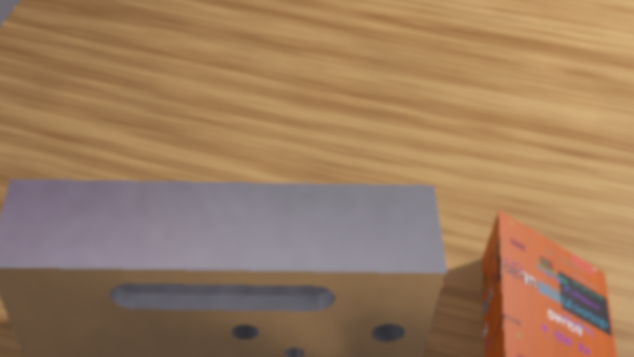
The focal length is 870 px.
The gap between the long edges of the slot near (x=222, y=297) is 1.5 cm.
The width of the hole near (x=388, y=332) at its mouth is 1.2 cm.
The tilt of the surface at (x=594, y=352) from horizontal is 33°.
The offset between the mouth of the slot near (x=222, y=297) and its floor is 0.6 cm.
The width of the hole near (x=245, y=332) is 1.0 cm.
